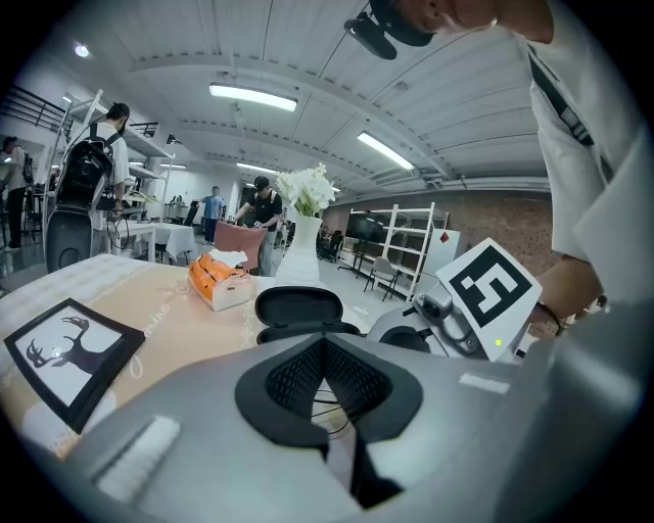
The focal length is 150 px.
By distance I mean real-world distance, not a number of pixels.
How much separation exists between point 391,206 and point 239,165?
509.3 cm

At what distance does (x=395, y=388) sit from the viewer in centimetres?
4.6

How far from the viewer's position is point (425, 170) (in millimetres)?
2961

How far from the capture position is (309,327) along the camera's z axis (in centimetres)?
25.0

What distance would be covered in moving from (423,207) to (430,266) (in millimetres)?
1775

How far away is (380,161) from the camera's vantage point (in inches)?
132.08

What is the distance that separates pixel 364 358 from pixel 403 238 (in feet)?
14.598

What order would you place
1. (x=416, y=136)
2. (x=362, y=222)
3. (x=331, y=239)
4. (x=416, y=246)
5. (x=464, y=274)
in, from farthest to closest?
1. (x=331, y=239)
2. (x=362, y=222)
3. (x=416, y=246)
4. (x=416, y=136)
5. (x=464, y=274)

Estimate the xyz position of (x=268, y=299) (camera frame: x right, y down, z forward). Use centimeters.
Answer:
(-10.3, 7.6, 27.1)

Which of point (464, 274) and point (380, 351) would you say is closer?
point (380, 351)

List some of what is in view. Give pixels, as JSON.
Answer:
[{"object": "thin dark wire", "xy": [327, 410]}]

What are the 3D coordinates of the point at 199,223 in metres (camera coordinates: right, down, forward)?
(-5.132, -1.479, 5.279)

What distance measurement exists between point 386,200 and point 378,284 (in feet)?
8.926

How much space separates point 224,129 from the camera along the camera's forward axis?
253.1cm

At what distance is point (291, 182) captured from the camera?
27.0cm

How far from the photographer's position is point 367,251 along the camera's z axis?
16.056 feet

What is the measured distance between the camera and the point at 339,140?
112.90 inches
